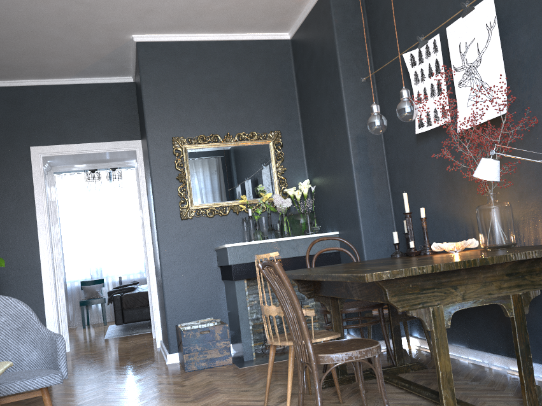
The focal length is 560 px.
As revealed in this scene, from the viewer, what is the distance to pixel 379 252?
174 inches

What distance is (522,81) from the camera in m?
2.95

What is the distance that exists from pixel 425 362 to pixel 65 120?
448cm

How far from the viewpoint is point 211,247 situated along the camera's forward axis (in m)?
5.22

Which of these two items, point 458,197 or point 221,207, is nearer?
point 458,197

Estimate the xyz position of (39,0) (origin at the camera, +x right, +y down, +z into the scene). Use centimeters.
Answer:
(-179, -156, 442)

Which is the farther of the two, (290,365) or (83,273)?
(83,273)

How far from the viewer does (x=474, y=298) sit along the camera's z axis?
235cm

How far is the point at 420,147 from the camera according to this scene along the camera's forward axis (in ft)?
13.1

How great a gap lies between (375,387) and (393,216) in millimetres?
1613

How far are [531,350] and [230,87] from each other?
3560mm

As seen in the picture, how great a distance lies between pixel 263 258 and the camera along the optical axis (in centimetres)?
302

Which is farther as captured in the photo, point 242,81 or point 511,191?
point 242,81

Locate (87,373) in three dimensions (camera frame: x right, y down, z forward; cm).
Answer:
(-163, 151, 502)

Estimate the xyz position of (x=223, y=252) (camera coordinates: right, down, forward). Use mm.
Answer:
(-400, 420, 4805)

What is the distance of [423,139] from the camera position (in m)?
3.96

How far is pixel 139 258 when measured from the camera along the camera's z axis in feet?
34.5

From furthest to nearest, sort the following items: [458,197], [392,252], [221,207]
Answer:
[221,207] → [392,252] → [458,197]

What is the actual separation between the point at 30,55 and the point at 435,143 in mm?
3900

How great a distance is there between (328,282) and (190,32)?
3165mm

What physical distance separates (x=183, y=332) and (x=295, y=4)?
117 inches

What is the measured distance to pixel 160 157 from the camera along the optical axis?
17.1 feet

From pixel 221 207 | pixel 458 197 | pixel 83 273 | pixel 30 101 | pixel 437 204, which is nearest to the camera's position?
pixel 458 197
